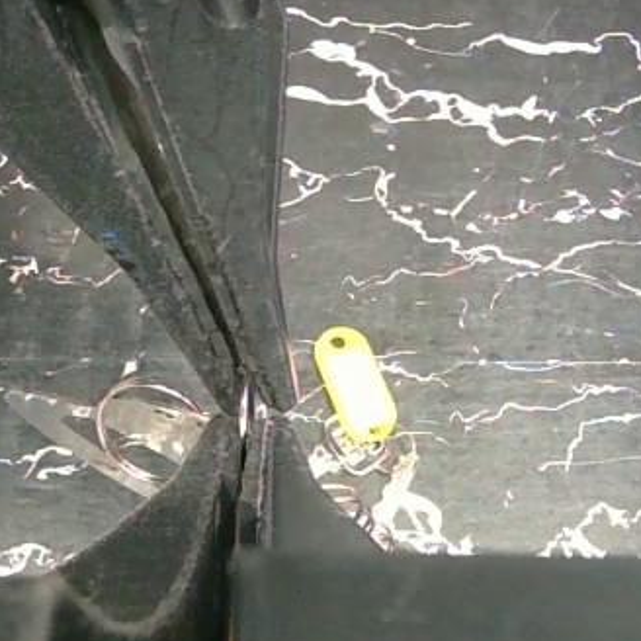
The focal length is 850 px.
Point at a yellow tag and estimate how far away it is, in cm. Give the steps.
Location: (344, 362)
Edge pixels: (333, 328), (377, 441)
Span in the image = √((377 - 333)² + (441 - 328)²) = 121 px
Physical span ≈ 4.9 cm
Depth = focal length × physical span / span in the image = 850 × 4.9 / 121 = 34.4 cm
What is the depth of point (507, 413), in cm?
33.7
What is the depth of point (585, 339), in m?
0.351
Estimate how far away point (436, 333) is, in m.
0.347
